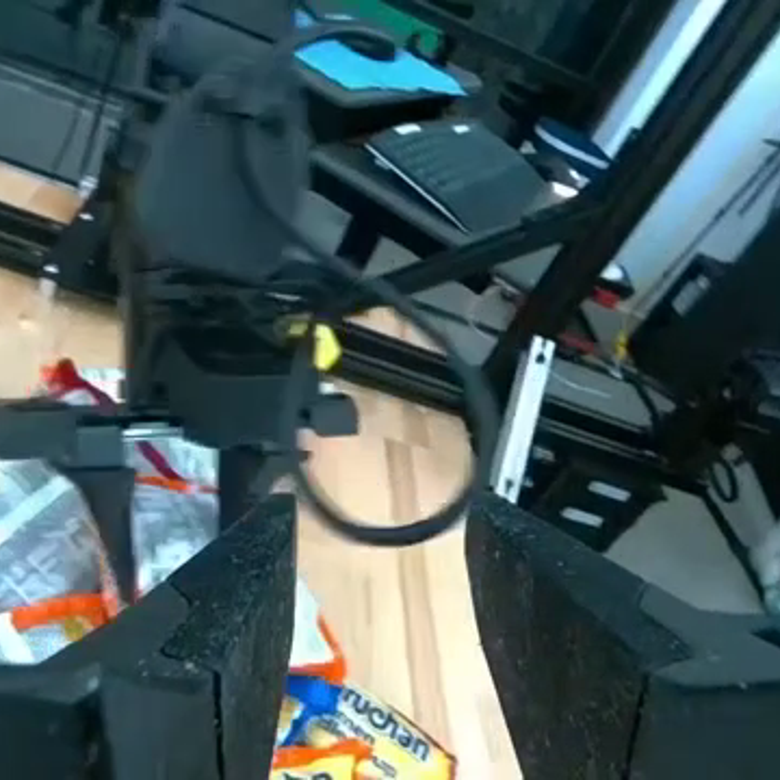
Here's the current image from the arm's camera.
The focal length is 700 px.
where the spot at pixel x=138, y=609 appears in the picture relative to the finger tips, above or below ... below
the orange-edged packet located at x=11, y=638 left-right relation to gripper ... left
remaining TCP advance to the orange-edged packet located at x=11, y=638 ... 0.175 meters
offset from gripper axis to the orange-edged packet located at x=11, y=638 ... left by 0.154 meters, down by 0.165 meters
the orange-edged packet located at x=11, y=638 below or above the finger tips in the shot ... below
